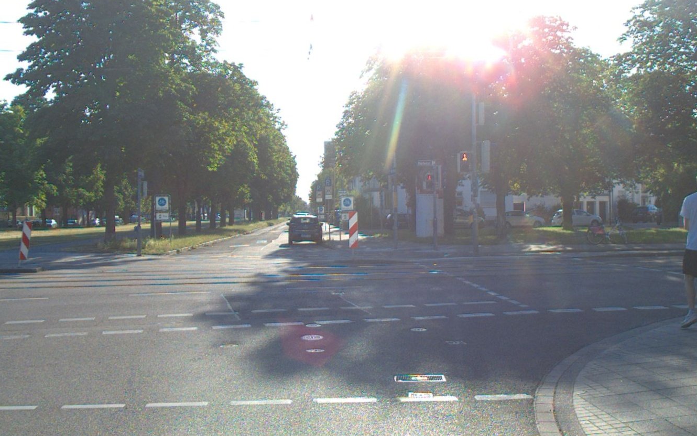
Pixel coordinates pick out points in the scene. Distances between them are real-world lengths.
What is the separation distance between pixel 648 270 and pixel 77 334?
12.8 m

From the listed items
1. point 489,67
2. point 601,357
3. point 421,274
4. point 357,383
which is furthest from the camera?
point 489,67

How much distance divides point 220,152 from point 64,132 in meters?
27.1

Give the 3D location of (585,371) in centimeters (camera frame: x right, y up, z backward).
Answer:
(229, -142, -818)

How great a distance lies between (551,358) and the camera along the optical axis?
8.96 metres

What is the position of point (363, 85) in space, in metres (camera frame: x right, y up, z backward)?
(0.89, 7.51, -50.16)

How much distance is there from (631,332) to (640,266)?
31.6 feet

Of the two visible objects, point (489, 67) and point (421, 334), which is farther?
point (489, 67)

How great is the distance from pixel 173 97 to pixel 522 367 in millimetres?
31298

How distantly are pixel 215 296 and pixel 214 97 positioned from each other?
107 ft

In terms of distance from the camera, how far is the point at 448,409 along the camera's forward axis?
22.4ft

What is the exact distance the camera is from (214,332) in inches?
432

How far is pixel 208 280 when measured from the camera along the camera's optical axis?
18338 mm

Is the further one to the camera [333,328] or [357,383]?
[333,328]

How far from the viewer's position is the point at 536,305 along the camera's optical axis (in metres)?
13.1

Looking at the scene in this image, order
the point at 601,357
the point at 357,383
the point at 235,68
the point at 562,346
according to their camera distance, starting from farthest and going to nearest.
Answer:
the point at 235,68
the point at 562,346
the point at 601,357
the point at 357,383

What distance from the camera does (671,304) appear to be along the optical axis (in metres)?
13.0

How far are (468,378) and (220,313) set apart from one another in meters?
5.73

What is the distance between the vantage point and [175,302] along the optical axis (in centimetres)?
1436

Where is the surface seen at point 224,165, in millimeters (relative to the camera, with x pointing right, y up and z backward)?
(-9878, 3932, -67081)

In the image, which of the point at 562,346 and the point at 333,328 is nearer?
the point at 562,346

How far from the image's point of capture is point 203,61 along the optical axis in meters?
47.4

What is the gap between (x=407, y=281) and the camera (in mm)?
17085
